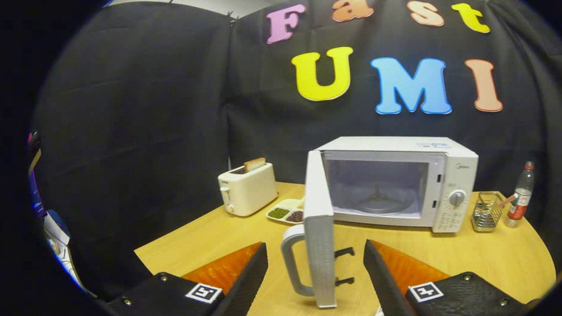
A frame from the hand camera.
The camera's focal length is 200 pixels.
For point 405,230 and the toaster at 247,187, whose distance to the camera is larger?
the toaster at 247,187
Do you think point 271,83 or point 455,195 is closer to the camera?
point 455,195
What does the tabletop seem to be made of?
It seems to be made of light wood.
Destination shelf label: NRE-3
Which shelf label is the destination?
NRE-3
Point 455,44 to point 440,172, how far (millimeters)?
roughly 802 millimetres
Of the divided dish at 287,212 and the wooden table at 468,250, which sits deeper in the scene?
the divided dish
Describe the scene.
A gripper reaches over a table that holds a white microwave, a toaster, a small dish, a basket and a bottle. Black cloth hangs behind them, with large colourful letters on it.
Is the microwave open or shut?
The microwave door is open.
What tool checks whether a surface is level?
A spirit level
